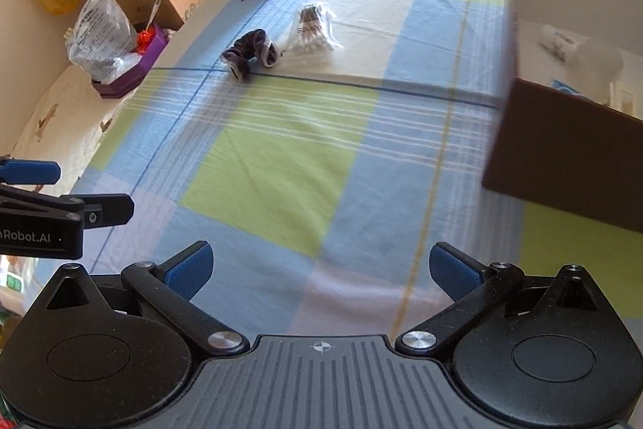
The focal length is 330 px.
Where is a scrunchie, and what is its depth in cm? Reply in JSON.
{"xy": [252, 52], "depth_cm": 35.6}
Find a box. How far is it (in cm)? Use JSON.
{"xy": [587, 163], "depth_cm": 15.2}
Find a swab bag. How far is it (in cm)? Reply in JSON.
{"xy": [310, 31], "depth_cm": 34.2}
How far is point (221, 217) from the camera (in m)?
0.273
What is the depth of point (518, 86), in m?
0.141
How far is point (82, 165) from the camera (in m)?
0.796
